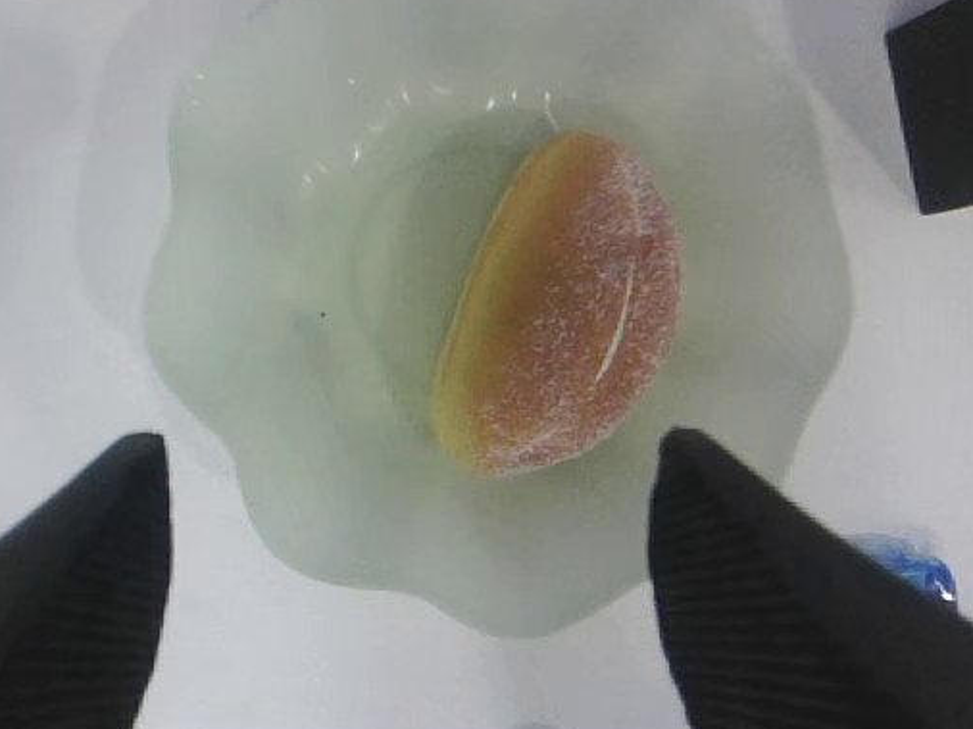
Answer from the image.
The bread is roughly 2.6 inches across.
From where the picture was taken, the bread is about 10.7 inches away.
The actual length of the bread is close to 4.3 inches.
